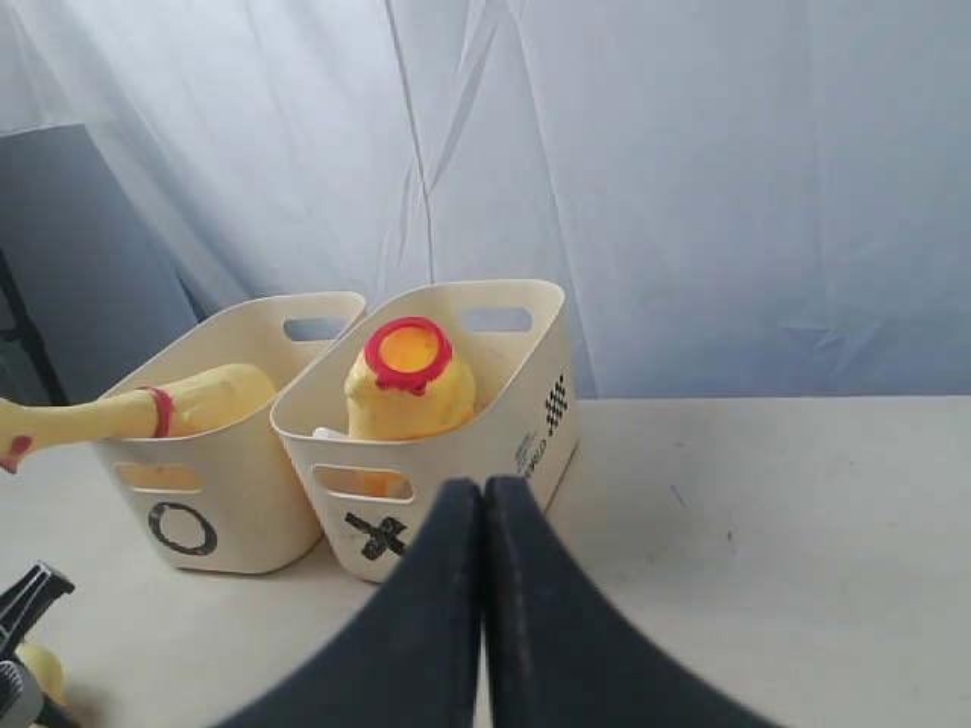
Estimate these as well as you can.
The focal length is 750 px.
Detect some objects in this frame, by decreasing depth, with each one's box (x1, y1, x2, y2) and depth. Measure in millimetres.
beige storage bin: [272, 281, 578, 582], 675 mm
beige storage bin: [93, 293, 366, 573], 554 mm

